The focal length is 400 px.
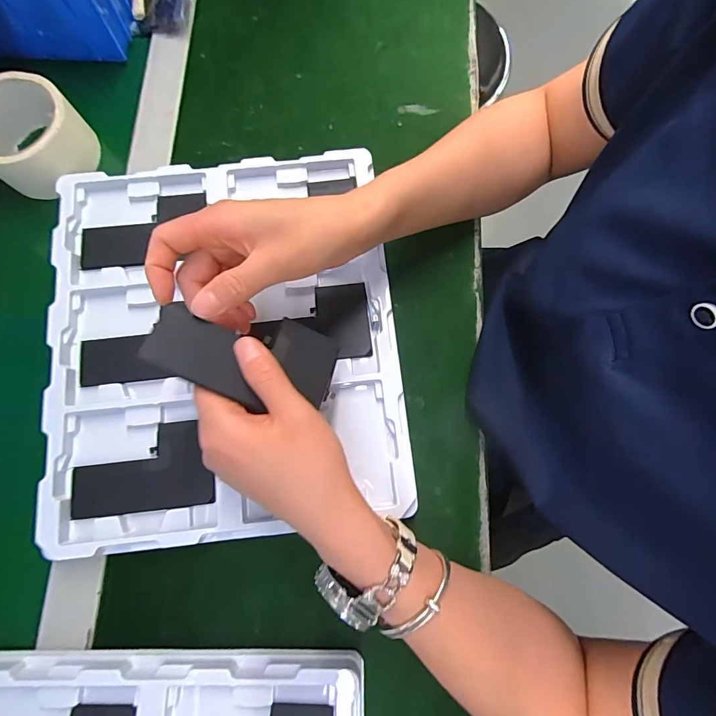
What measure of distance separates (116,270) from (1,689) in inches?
12.14

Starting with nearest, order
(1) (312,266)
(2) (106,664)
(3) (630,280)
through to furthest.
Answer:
(3) (630,280) → (1) (312,266) → (2) (106,664)

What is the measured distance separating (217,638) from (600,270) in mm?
366

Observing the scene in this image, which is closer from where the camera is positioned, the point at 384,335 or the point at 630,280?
the point at 630,280

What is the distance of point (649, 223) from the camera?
20.0 cm

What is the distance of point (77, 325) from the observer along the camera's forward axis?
0.336 metres

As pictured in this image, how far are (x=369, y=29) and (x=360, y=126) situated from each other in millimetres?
121

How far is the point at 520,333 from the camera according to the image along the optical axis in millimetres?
299

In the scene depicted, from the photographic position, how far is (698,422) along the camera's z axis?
180 mm

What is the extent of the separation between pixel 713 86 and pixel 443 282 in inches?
8.04

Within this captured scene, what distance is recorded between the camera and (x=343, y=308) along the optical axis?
34.1cm

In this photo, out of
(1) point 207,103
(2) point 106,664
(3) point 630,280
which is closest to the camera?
(3) point 630,280

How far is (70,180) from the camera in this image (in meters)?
0.354

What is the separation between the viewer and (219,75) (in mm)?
414

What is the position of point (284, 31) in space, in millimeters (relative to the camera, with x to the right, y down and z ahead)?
(-78, -349, 428)

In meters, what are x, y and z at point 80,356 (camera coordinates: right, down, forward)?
(-0.228, -0.001, 0.331)

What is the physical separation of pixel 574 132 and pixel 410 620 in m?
0.387

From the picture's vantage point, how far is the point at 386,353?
0.324 meters

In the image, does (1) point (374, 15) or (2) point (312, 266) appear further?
(1) point (374, 15)

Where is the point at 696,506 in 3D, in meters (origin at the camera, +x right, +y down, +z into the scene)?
(0.149, 0.065, 0.177)

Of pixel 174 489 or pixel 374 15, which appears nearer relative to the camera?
pixel 174 489

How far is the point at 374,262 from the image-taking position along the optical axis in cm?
34.0

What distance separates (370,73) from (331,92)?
4.7cm
